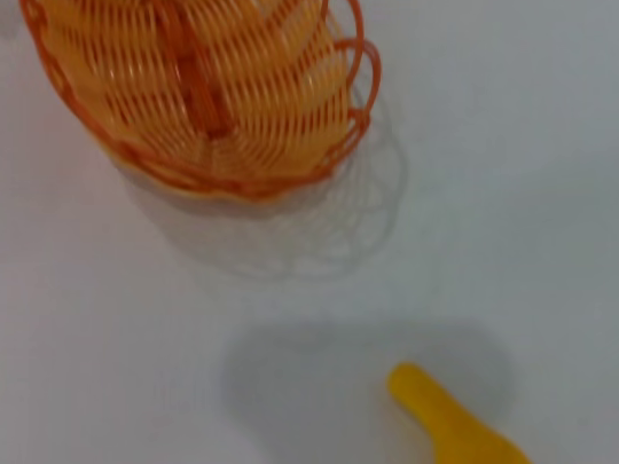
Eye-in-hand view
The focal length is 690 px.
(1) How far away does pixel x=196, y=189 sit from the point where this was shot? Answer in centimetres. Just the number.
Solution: 23.5
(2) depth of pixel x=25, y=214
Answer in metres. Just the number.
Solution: 0.251
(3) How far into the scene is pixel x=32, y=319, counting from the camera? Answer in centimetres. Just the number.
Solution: 23.4
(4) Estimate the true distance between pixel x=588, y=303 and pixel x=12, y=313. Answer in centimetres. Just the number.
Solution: 21.4
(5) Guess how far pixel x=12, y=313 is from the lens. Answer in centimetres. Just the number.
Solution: 23.3
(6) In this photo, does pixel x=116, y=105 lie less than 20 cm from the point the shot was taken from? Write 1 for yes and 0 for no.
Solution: 0
